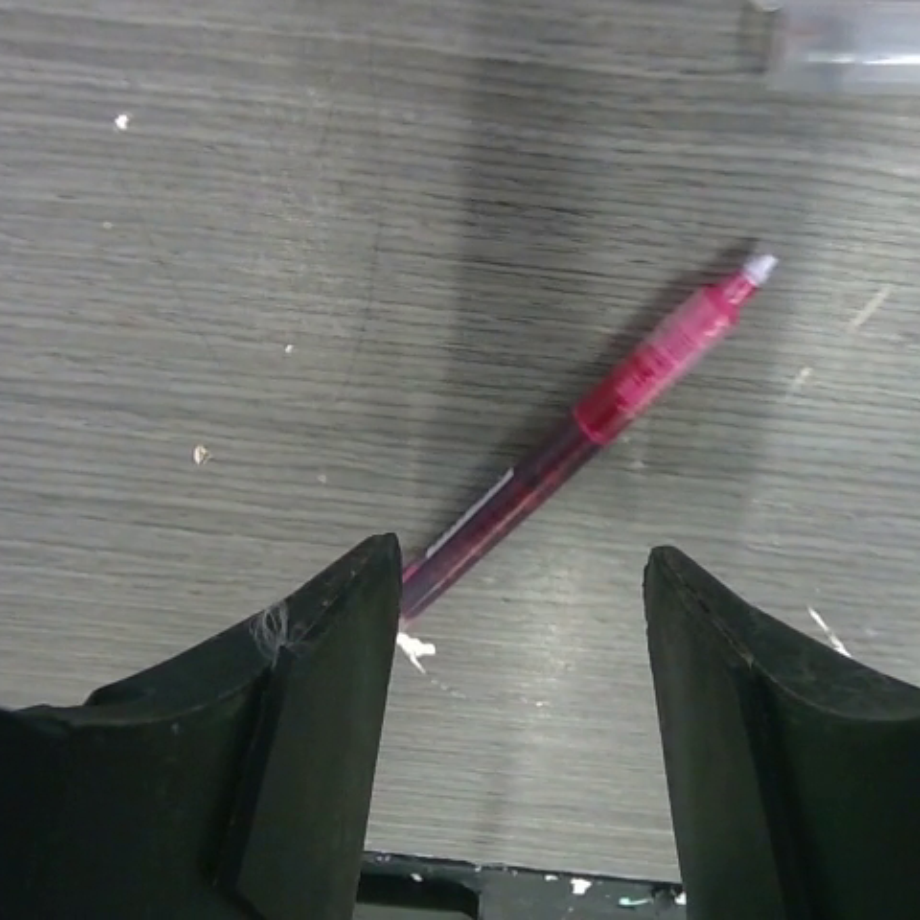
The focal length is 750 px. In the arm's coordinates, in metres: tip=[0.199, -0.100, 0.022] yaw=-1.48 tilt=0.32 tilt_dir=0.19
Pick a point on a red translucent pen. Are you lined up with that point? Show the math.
Red translucent pen: at (702, 321)
Spot straight below the gripper: (517, 511)
Gap right in the image ≈ 0.032 m
Gap up in the image ≈ 0.046 m
Image right, in the arm's axes = (cos(yaw), sin(yaw)) = (cos(-1.48), sin(-1.48)) = (0.091, -0.996)
Image up, in the arm's axes = (-sin(yaw), cos(yaw)) = (0.996, 0.091)
Move = gap right * image right + gap up * image up = 0.032 * (0.091, -0.996) + 0.046 * (0.996, 0.091) = (0.049, -0.028) m
New position = tip + move = (0.199, -0.100) + (0.049, -0.028) = (0.248, -0.128) m
Length of the move = sqrt(0.049^2 + (-0.028)^2) = 0.056 m
Lined up (within 0.02 m)? 0.056 >= 0.02, so no
